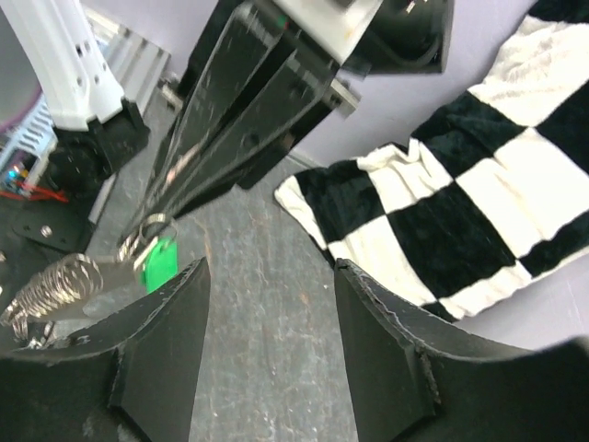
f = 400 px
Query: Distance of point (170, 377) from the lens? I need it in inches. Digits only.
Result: 3.7
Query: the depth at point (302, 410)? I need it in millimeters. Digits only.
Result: 566
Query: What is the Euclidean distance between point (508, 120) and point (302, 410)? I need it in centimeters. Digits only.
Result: 51.6
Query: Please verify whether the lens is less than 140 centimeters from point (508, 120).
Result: Yes
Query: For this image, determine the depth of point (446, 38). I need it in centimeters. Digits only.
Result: 22.6
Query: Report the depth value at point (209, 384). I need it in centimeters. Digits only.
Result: 50.1
